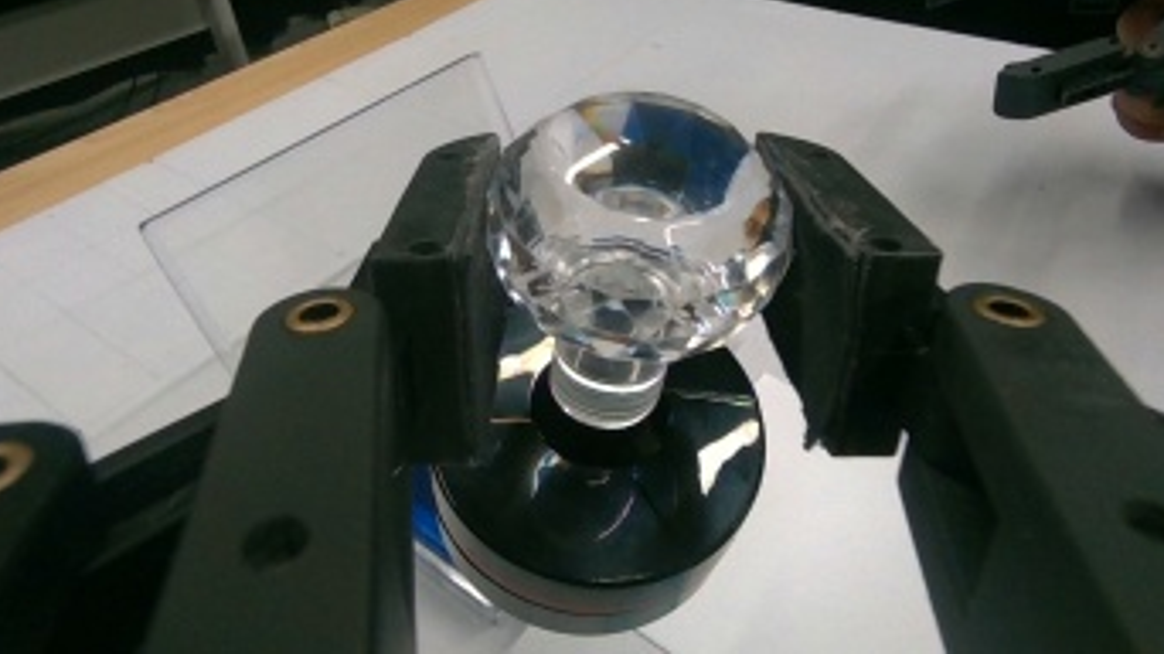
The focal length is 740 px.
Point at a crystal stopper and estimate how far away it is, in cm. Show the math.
Location: (634, 199)
Edge pixels: (528, 134), (718, 343)
Span in the image = √((718 - 528)² + (343 - 134)²) = 282 px
Physical span ≈ 3.6 cm
Distance from the camera = focal length × physical span / span in the image = 740 × 3.6 / 282 = 9.4 cm
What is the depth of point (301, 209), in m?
0.24
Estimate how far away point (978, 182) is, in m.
0.37
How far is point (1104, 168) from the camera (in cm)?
38.1
